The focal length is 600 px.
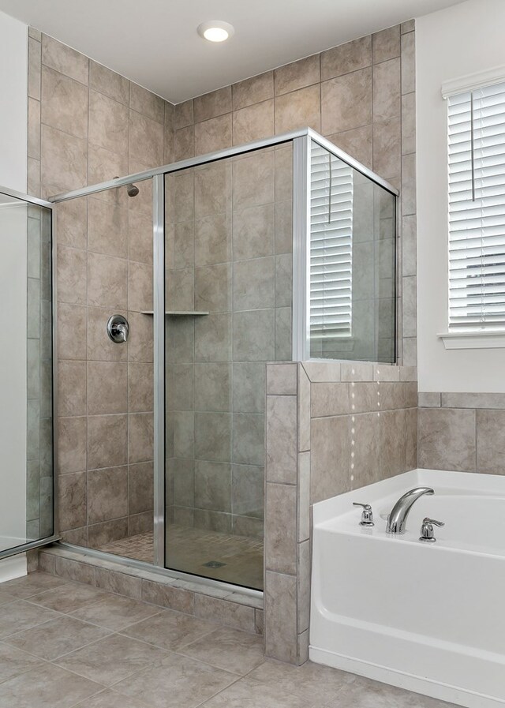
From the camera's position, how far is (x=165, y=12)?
2.77 metres

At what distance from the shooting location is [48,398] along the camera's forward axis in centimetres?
285

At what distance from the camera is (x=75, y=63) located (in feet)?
10.2

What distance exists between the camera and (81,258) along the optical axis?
2.90m

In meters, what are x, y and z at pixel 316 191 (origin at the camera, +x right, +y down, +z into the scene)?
(0.23, -0.59, 2.16)

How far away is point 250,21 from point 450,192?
4.14 ft

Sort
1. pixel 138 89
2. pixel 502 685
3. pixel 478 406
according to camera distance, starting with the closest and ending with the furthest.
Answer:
pixel 502 685, pixel 478 406, pixel 138 89

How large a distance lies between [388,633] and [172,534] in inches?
38.4

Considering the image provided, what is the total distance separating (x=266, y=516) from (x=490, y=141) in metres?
1.89

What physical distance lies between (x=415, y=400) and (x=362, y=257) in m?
0.74

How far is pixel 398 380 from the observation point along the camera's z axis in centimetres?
261

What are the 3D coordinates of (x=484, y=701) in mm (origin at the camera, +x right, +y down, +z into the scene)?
(632, 948, 1626)

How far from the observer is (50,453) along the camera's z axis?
2848mm

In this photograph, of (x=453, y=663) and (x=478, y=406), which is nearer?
(x=453, y=663)

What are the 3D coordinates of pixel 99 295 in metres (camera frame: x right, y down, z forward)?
(-0.74, -0.28, 2.89)

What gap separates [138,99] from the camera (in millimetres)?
3494

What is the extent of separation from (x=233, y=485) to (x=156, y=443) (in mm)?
409

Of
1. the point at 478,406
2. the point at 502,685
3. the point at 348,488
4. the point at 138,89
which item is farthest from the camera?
the point at 138,89

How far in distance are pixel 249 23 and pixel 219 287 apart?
4.78ft

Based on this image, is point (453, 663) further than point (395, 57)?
No

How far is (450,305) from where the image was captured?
270 centimetres

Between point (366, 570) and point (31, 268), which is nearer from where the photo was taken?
point (366, 570)

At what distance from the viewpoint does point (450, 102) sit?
273 centimetres
